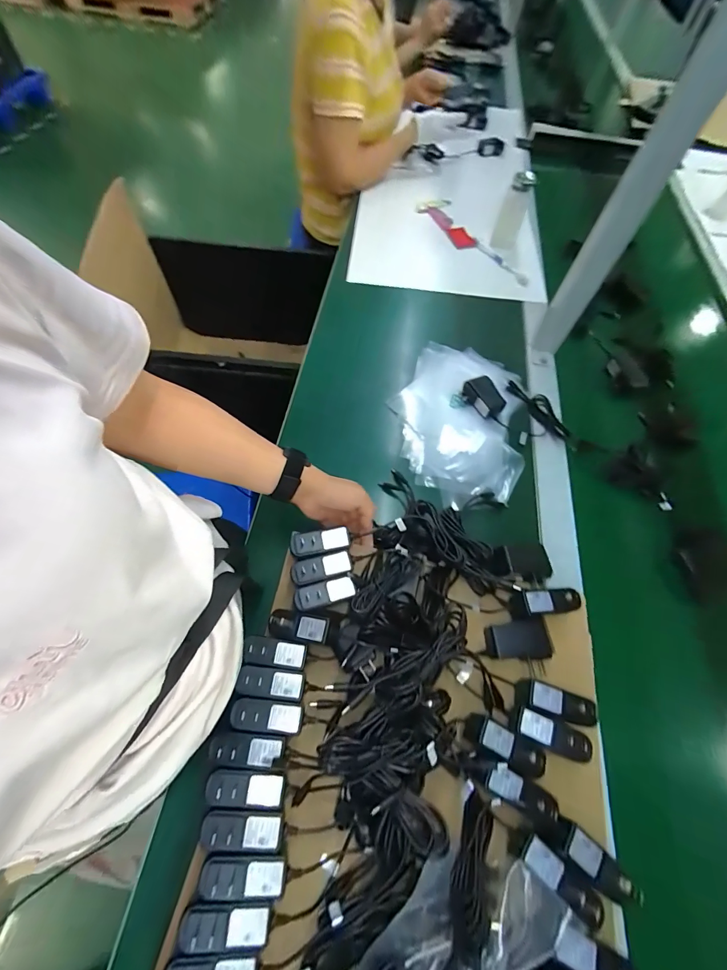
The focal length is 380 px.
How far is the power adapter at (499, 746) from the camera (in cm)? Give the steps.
Opposite edges: (464, 722), (544, 773)
True span: about 9.6 cm
Apparent span = sqrt((544 - 464)^2 + (773 - 722)^2) = 95 px
Distance = focal length * true span / apparent span = 380 * 9.6 / 95 = 38.4 cm
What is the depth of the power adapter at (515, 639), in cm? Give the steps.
Opposite edges: (485, 642), (550, 638)
True span: about 7.8 cm
Apparent span = sqrt((550 - 485)^2 + (642 - 638)^2) = 65 px
Distance = focal length * true span / apparent span = 380 * 7.8 / 65 = 45.6 cm
